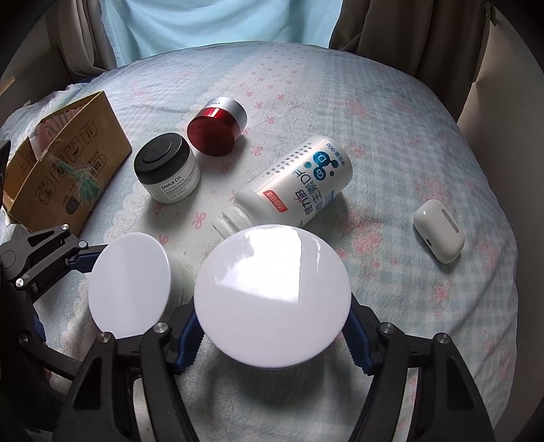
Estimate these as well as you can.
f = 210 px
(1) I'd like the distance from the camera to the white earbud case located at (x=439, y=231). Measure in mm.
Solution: I'd estimate 136 millimetres.
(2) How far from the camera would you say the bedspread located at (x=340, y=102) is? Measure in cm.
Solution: The bedspread located at (x=340, y=102) sits about 24.8 centimetres away.
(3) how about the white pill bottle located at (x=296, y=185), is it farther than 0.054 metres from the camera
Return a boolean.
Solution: true
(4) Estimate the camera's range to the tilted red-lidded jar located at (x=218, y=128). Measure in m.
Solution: Close to 0.174 metres.
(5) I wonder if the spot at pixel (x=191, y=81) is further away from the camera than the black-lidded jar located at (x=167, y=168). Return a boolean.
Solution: true
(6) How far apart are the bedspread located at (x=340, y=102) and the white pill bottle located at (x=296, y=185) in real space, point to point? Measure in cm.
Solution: Just about 21.7 centimetres.
